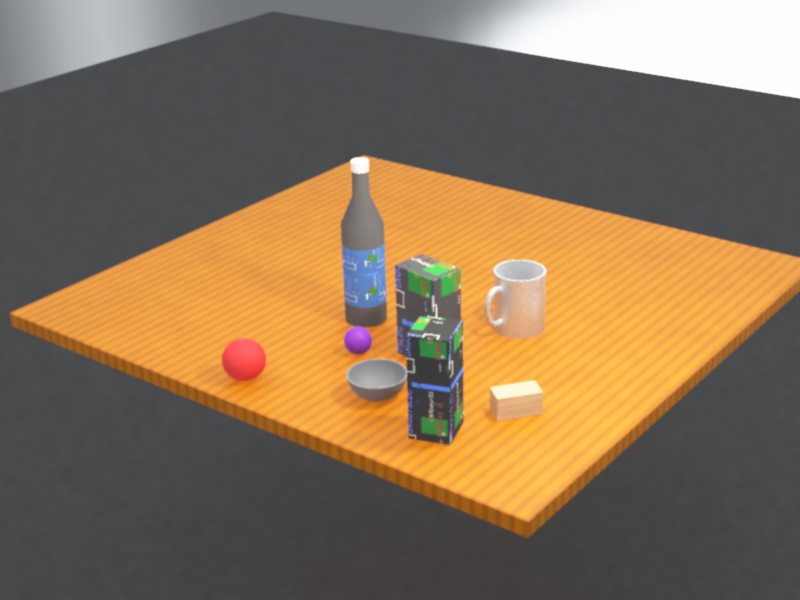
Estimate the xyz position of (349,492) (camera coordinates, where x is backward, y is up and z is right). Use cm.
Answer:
(-330.9, -49.4, -12.9)

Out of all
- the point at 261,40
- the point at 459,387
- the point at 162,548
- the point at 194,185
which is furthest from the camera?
the point at 261,40

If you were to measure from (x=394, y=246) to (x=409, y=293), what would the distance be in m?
0.50

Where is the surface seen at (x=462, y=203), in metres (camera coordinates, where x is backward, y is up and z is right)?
(-2.834, 0.212, 0.137)

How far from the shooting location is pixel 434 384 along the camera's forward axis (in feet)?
6.26

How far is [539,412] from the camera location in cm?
201.5

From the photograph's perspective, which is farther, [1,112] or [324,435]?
[1,112]

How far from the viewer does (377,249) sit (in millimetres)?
2250

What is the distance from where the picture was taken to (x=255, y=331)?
2.30 metres

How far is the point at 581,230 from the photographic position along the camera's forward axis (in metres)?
2.68

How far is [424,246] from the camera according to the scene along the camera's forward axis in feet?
8.62

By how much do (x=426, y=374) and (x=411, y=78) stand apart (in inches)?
195.40

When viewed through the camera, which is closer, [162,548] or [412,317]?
[412,317]

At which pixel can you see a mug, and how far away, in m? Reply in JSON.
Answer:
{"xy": [517, 299], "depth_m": 2.217}

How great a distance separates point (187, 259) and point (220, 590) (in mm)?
834

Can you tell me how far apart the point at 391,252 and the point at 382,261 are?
1.097ft

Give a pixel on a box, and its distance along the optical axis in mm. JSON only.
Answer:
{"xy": [435, 379], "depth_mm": 1903}

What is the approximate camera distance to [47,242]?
4.86m

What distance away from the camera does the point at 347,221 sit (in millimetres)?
2234
